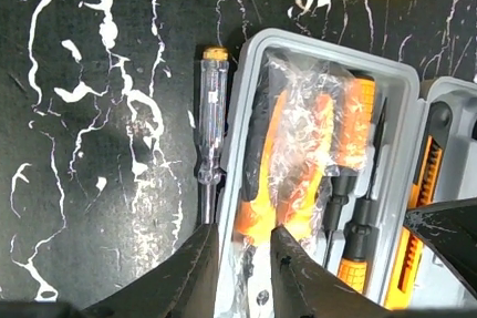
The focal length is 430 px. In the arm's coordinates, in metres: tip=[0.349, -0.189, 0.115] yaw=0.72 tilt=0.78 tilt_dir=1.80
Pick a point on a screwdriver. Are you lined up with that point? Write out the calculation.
Screwdriver: pixel (214, 64)
Spot straight below the gripper: (166, 181)
Offset right in the picture ≈ 0.022 m
Offset up in the picture ≈ 0.063 m
Picture right, in the arm's axes = (cos(yaw), sin(yaw)) = (cos(0.72), sin(0.72)) = (0.752, 0.659)
Picture up, in the arm's axes = (-sin(yaw), cos(yaw)) = (-0.659, 0.752)
Move = offset right × picture right + offset up × picture up = 0.022 × (0.752, 0.659) + 0.063 × (-0.659, 0.752) = (-0.025, 0.062) m
New position = tip + move = (0.349, -0.189) + (-0.025, 0.062) = (0.324, -0.127) m
Length of the move = √((-0.025)² + 0.062²) = 0.067 m
Lined up (within 0.02 m)? 0.067 ≥ 0.02, so no
